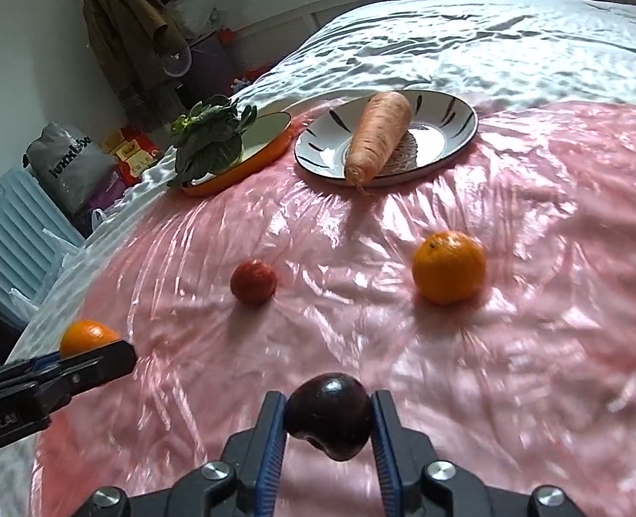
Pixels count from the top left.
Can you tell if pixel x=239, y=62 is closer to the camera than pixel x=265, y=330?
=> no
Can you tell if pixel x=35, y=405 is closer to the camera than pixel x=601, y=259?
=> yes
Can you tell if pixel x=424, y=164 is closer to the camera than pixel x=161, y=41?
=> yes
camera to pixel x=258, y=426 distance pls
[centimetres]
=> Close to 9.3 cm.
